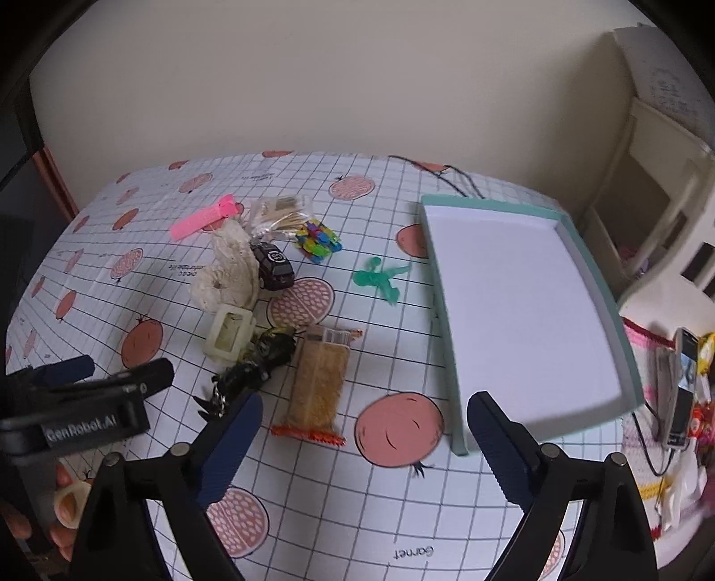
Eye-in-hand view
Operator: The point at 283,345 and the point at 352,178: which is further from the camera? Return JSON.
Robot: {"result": "point at 352,178"}
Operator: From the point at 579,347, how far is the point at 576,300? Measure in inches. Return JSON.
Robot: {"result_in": 2.6}
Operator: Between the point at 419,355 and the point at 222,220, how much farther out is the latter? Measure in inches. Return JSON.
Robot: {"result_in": 4.2}
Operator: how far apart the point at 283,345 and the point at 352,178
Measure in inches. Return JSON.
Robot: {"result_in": 11.7}
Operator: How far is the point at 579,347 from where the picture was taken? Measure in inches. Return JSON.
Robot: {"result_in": 9.0}
